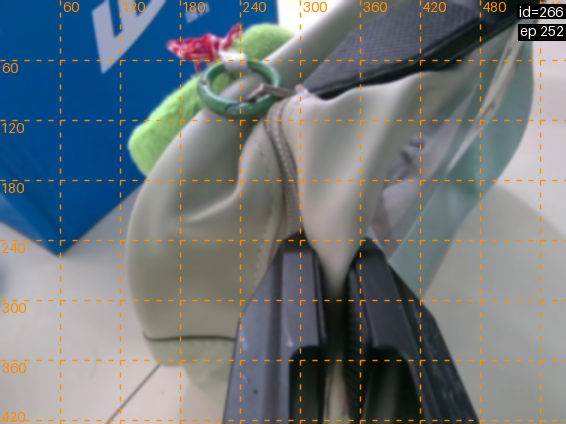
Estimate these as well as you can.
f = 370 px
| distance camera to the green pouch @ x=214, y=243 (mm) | 103 |
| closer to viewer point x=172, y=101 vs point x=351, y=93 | point x=351, y=93 |
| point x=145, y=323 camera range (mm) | 122 |
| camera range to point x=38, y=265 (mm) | 268 |
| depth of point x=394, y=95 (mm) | 80 |
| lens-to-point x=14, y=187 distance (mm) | 224 |
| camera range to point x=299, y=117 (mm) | 86 |
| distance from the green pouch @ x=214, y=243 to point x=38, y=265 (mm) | 230 |
